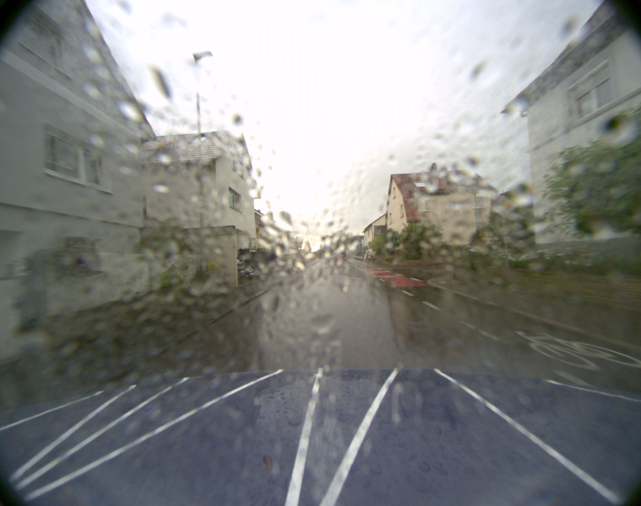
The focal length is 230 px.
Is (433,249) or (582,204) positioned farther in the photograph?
(433,249)

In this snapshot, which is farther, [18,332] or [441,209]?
[441,209]

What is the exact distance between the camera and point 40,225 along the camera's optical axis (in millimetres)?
5191

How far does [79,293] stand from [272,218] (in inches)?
1527

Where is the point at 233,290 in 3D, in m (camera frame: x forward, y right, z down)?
(10.17, -3.99, 1.56)

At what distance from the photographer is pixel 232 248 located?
10245 mm

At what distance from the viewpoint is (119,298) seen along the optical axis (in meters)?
4.68

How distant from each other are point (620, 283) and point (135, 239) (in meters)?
13.2

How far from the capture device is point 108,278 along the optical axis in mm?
4494

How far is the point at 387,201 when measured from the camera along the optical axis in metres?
30.3

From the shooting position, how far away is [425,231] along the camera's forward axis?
19.7 m

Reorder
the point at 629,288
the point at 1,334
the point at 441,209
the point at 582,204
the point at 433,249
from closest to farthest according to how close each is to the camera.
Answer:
the point at 1,334, the point at 629,288, the point at 582,204, the point at 433,249, the point at 441,209

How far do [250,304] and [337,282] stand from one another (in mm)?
5881

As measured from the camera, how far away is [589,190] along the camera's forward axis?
5.13 metres

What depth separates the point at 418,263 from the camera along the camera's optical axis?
20.0 metres

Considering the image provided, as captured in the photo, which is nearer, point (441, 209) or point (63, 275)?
point (63, 275)

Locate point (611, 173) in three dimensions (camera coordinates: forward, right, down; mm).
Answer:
(4591, 5904, -1664)

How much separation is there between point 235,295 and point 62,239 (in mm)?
5656

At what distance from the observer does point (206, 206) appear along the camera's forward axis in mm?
12922

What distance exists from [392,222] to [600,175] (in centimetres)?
2500

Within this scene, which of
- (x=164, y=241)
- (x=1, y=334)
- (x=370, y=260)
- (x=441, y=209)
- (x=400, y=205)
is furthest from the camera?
(x=370, y=260)

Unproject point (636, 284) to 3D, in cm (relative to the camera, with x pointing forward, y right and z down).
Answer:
(462, 646, 61)

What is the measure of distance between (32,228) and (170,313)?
339 centimetres
